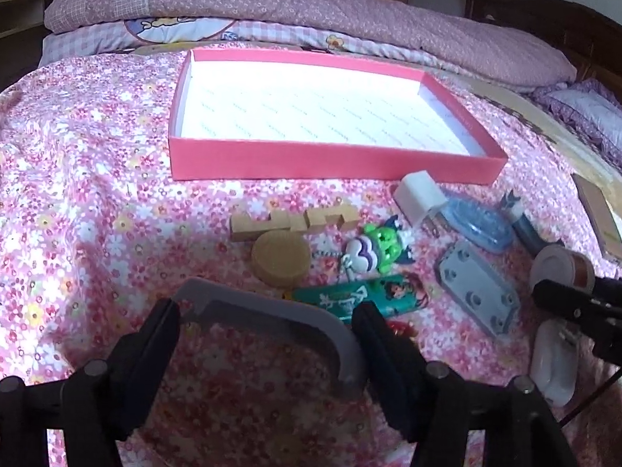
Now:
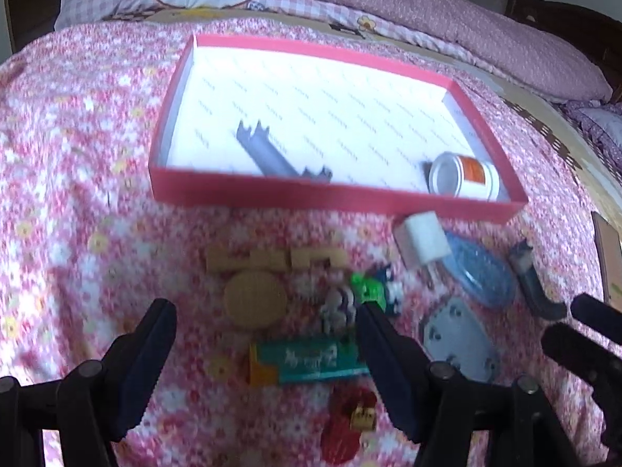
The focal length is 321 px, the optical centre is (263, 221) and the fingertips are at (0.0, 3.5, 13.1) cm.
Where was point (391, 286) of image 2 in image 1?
[402, 233]
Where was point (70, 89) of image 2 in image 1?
[74, 107]
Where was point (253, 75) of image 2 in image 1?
[247, 83]
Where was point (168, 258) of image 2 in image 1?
[192, 233]
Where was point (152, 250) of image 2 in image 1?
[176, 228]
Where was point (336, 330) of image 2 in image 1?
[360, 278]
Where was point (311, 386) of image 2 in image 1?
[348, 330]
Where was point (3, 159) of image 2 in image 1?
[15, 167]
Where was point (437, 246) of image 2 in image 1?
[435, 196]
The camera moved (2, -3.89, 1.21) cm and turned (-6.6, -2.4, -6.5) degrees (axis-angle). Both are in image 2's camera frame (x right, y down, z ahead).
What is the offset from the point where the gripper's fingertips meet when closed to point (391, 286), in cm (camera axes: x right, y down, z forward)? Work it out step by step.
Match in image 1: (402, 233)
Lens distortion: small
With the camera's turn undone = (402, 233) rotated by (6.6, 2.4, 6.5) degrees = (418, 213)
Parallax in y = 213 - 286 = -73 px
Pixels from centre = 213 - 221 = -8 px
Depth = (focal length · move down - pixels from centre · move ahead) / parallax = (321 · (-3.89) - (-8) · 1.21) / (-73) = (-1248.69 - (-9.68)) / (-73) = -1239.01 / (-73) = 17.0 cm
Right of the camera ≈ 7.3 cm
Down from the camera ≈ 3.7 cm
From the fingertips = (right, down, depth) - fingertips = (7.3, 3.7, 17.0) - (0.0, 3.5, 13.1) = (7.3, 0.2, 3.9) cm
Would closing now pinch that exact spot? no
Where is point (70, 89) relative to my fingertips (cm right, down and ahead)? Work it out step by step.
Match in image 1: (74, 107)
Lens distortion: significant, but it mostly cancels in the depth
With the camera's turn undone = (74, 107) rotated by (6.6, 2.4, 6.5) degrees = (99, 46)
Parallax in y = 46 - 89 = -43 px
Pixels from centre = 46 - 221 = -175 px
Depth = (focal length · move down - pixels from centre · move ahead) / parallax = (321 · (-3.89) - (-175) · 1.21) / (-43) = (-1248.69 - (-211.75)) / (-43) = -1036.94 / (-43) = 24.1 cm
Right of the camera ≈ -17.9 cm
Down from the camera ≈ -12.3 cm
From the fingertips = (right, down, depth) - fingertips = (-17.9, -12.3, 24.1) - (0.0, 3.5, 13.1) = (-17.9, -15.8, 11.0) cm
Would closing now pinch that exact spot? no
